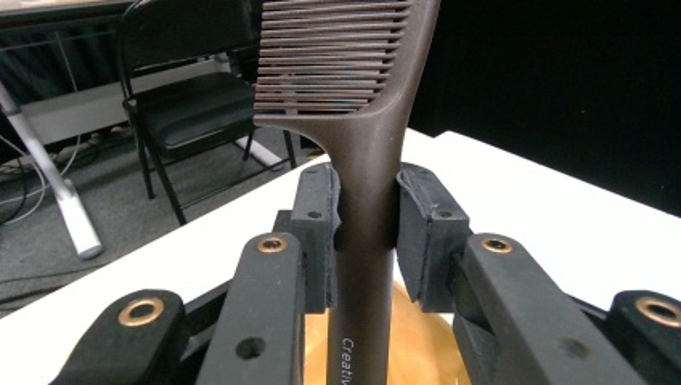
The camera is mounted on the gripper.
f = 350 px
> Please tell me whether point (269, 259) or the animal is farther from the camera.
Not in this picture
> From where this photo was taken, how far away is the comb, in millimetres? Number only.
99
